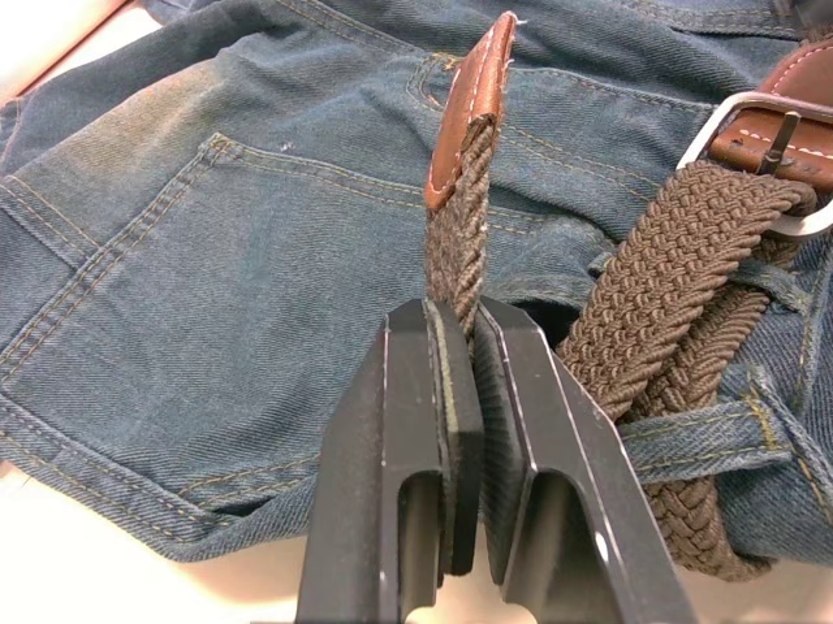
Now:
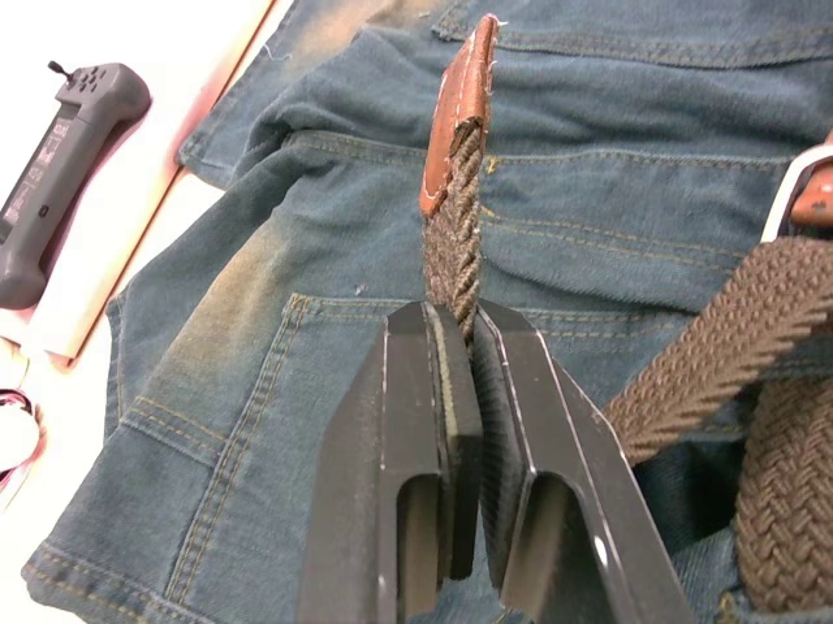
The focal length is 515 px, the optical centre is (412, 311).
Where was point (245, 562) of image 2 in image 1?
[84, 364]
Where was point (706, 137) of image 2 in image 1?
[646, 78]
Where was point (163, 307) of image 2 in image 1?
[69, 122]
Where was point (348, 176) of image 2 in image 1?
[308, 43]
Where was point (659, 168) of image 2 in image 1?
[601, 94]
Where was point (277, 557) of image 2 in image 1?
[121, 365]
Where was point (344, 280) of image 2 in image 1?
[273, 135]
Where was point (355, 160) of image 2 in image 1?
[320, 29]
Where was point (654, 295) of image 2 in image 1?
[561, 197]
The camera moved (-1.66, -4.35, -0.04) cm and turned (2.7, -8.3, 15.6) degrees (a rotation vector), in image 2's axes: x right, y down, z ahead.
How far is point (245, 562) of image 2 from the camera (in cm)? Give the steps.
In image 1: (84, 364)
Lens distortion: small
With the camera's turn undone = (84, 364) rotated by (-2.7, 8.3, -15.6) degrees = (204, 455)
Parallax in y = 455 - 562 = -107 px
Pixels from centre = 455 - 311 = 144 px
Depth = (focal length × move down - pixels from centre × move ahead) / parallax = (515 × (-4.35) - 144 × (-0.04)) / (-107) = (-2240.25 - (-5.76)) / (-107) = -2234.49 / (-107) = 20.9 cm
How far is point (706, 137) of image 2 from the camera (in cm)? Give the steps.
In image 1: (646, 78)
Lens distortion: small
With the camera's turn undone = (646, 78) rotated by (-2.7, 8.3, -15.6) degrees = (661, 25)
Parallax in y = 25 - 137 = -112 px
Pixels from centre = 25 - 311 = -286 px
Depth = (focal length × move down - pixels from centre × move ahead) / parallax = (515 × (-4.35) - (-286) × (-0.04)) / (-112) = (-2240.25 - 11.44) / (-112) = -2251.69 / (-112) = 20.1 cm
